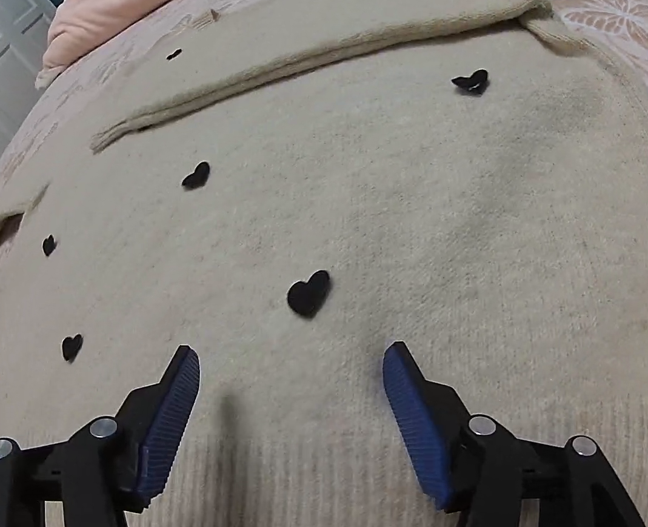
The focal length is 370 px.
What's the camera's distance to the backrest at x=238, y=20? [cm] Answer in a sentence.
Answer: I can't find the backrest in this picture.
Where in the image can you see a cream knit sweater?
Answer: x=408, y=216
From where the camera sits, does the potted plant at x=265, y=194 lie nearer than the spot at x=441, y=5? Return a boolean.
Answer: I don't see the potted plant anywhere in the frame.
